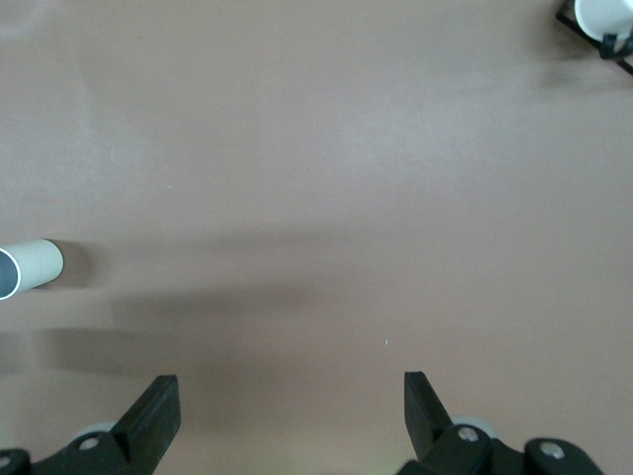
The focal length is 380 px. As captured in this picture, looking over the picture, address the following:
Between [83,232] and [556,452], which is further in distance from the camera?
[83,232]

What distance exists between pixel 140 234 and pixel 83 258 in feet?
0.388

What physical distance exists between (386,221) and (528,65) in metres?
0.305

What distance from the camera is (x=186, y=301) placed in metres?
0.663

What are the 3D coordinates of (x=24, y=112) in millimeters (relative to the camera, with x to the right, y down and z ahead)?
(-482, -207, 620)

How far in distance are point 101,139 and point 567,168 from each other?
735 mm

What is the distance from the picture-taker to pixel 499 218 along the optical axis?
59.7 cm

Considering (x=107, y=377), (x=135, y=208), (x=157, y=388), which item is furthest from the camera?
(x=107, y=377)

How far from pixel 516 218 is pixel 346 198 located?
0.267 m

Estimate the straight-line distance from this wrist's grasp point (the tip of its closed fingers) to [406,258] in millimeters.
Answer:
482

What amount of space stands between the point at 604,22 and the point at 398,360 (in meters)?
0.552

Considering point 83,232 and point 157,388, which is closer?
point 157,388

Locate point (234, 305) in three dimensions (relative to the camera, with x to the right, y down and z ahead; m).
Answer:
(-0.145, 0.114, 0.658)

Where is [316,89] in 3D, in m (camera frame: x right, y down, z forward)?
(-0.005, -0.227, 0.581)

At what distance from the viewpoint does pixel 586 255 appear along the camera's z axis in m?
0.597

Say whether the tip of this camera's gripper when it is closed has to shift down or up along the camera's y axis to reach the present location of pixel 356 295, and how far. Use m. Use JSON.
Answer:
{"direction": "down", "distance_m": 0.034}

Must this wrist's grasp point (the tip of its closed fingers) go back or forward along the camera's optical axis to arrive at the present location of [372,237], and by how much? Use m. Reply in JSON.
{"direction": "forward", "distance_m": 0.454}

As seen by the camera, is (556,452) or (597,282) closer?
(556,452)

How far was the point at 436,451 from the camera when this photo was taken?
0.328 feet

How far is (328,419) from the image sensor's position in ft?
2.250

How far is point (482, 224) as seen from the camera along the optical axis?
0.600m

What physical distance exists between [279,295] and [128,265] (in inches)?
10.55

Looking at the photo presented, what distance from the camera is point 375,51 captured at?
1.852ft

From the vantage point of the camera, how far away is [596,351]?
62.5 cm

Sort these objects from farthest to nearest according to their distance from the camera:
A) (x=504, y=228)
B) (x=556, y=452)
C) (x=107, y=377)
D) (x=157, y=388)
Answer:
(x=107, y=377)
(x=504, y=228)
(x=157, y=388)
(x=556, y=452)

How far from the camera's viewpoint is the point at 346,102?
1.906 feet

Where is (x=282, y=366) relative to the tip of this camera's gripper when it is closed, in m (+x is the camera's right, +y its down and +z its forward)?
(-0.054, 0.165, 0.509)
